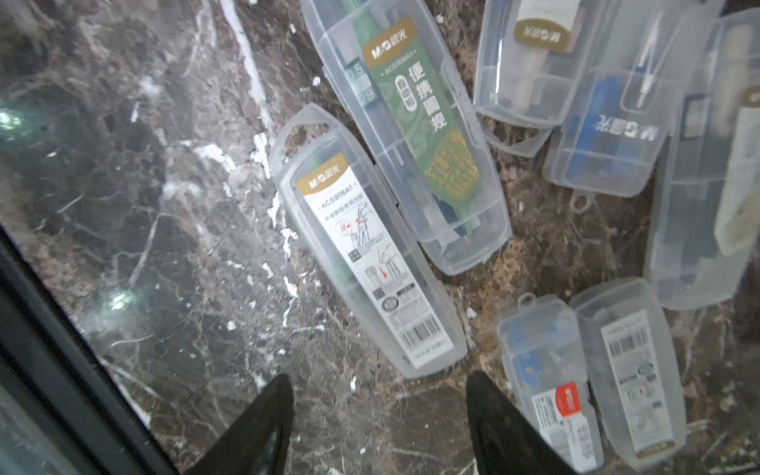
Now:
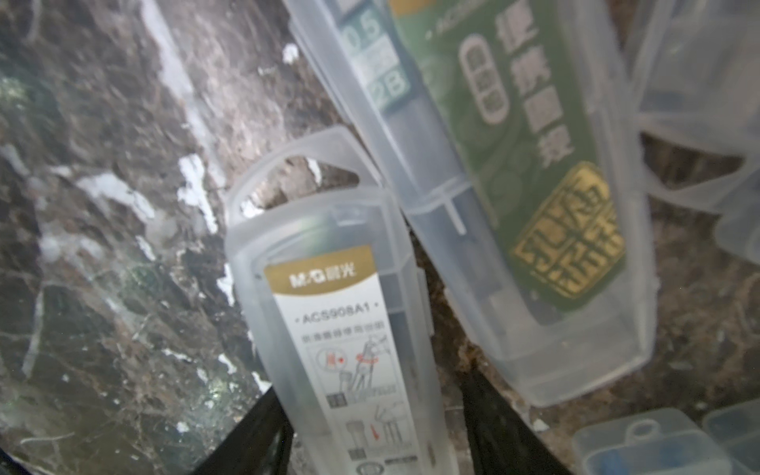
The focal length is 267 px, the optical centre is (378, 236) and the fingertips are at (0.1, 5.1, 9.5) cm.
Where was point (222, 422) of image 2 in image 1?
[259, 319]
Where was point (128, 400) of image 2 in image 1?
[196, 303]
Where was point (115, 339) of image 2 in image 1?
[197, 254]
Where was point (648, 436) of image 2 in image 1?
[531, 306]
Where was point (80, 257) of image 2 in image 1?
[186, 196]
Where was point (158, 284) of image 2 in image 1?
[231, 213]
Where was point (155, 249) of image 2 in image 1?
[232, 189]
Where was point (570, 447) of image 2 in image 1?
[493, 331]
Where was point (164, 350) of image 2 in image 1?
[227, 262]
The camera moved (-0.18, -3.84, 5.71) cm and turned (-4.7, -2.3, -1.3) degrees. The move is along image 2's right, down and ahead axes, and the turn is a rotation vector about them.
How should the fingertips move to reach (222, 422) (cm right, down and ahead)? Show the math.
Same point in image 1: (259, 319)
Lens distortion: small
Corrected for the turn = (259, 319) rotated by (4.7, 2.3, 1.3) degrees = (272, 292)
Shift in y = 292 − 422 = -130 px
Pixels from centre = 292 − 236 = 56 px
Depth = (focal length × move down − pixels from centre × move ahead) / shift = (267 × (-3.84) − 56 × 5.71) / (-130) = (-1025.28 − 319.76) / (-130) = -1345.04 / (-130) = 10.3 cm
Right of the camera ≈ -6.0 cm
Down from the camera ≈ 6.7 cm
Offset = (right, down, depth) − fingertips = (-6.0, 6.7, 10.3) − (0.1, 5.1, 9.5) = (-6.1, 1.6, 0.8) cm
Is that point where the fingertips would close? no
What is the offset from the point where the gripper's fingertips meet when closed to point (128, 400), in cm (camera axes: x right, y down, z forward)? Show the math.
Same point in image 1: (196, 303)
Lens distortion: small
Corrected for the turn = (196, 303) rotated by (4.7, 2.3, 1.3) degrees = (213, 275)
Shift in y = 275 − 400 = -125 px
Pixels from centre = 275 − 236 = 39 px
Depth = (focal length × move down − pixels from centre × move ahead) / shift = (267 × (-3.84) − 39 × 5.71) / (-125) = (-1025.28 − 222.69) / (-125) = -1247.97 / (-125) = 10.0 cm
Right of the camera ≈ -9.4 cm
Down from the camera ≈ 5.8 cm
Offset = (right, down, depth) − fingertips = (-9.4, 5.8, 10.0) − (0.1, 5.1, 9.5) = (-9.5, 0.7, 0.5) cm
Is that point where the fingertips would close? no
